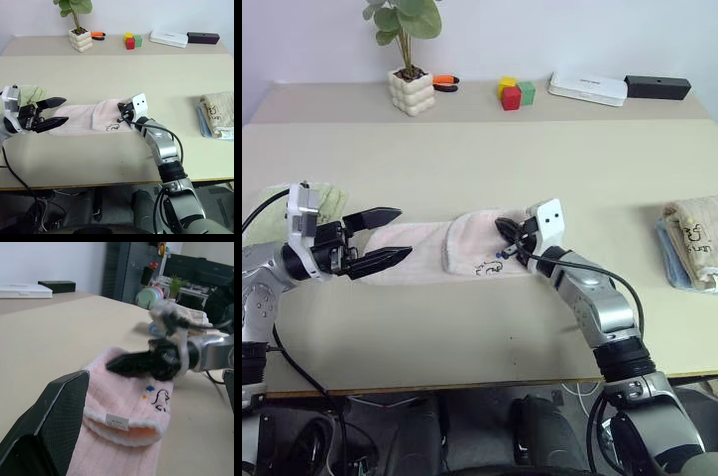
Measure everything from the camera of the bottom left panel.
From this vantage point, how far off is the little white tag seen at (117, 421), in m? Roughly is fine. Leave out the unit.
0.20
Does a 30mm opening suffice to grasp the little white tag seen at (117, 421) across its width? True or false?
true
